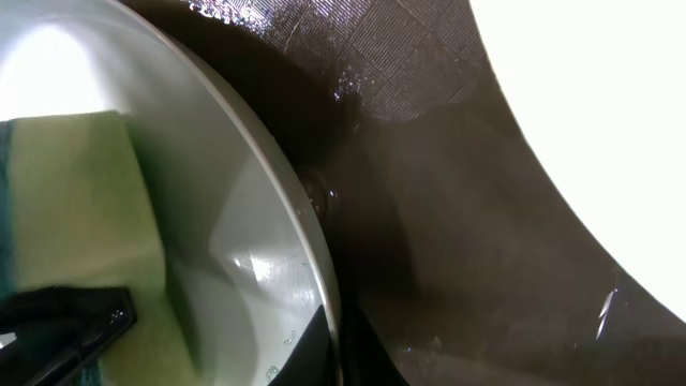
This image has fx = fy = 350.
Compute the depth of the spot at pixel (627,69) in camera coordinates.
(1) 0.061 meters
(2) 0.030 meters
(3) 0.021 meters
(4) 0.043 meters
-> 1
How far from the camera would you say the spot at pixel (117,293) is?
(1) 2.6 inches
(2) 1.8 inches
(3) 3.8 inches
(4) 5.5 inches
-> 3
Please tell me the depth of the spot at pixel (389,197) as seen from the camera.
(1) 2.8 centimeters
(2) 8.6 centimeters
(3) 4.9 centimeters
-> 2
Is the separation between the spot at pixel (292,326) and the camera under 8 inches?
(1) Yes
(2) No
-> 1
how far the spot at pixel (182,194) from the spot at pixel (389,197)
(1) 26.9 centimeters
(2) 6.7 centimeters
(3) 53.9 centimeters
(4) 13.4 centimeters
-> 2
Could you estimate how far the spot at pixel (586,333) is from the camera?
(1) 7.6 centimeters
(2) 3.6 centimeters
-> 1
